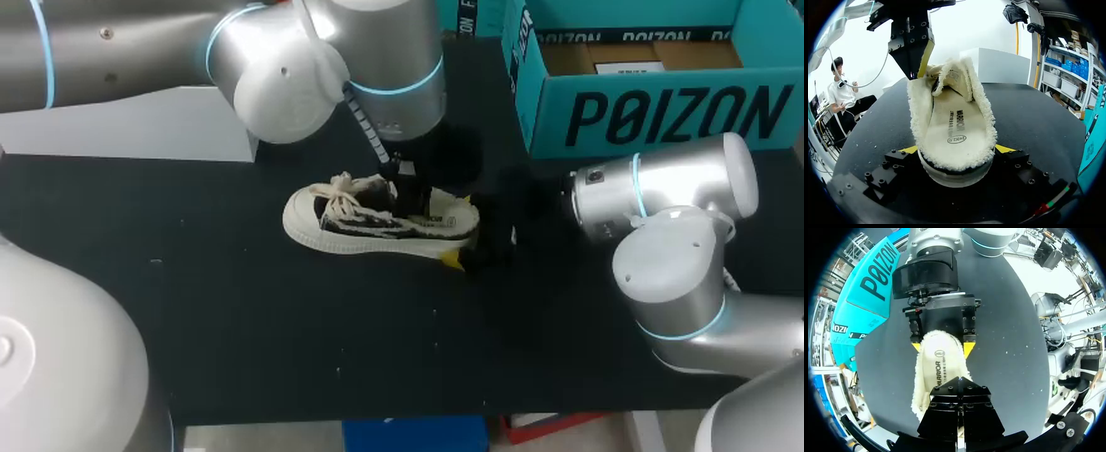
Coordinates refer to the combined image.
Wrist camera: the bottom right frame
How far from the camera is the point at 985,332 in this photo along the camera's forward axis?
0.189m

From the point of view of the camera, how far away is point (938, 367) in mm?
160

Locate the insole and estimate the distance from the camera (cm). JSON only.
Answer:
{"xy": [938, 368], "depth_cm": 16.0}

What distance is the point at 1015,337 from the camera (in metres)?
0.180

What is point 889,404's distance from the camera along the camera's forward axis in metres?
0.204

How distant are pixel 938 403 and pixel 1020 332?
19.8 cm

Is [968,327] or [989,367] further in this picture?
[989,367]

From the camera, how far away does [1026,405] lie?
16.0 centimetres

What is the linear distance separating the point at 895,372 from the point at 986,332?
24.0 cm

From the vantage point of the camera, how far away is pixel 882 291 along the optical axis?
0.195 metres

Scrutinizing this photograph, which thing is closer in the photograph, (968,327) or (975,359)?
(968,327)

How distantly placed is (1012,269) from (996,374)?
0.946ft

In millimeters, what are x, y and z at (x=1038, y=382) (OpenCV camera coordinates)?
(186, 93, 162)

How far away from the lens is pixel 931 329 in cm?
20.4

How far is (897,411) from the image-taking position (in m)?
0.198

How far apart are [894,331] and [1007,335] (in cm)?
27.2

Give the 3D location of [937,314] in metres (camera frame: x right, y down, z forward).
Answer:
(-0.047, -0.062, 0.206)

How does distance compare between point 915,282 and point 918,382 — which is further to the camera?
point 918,382
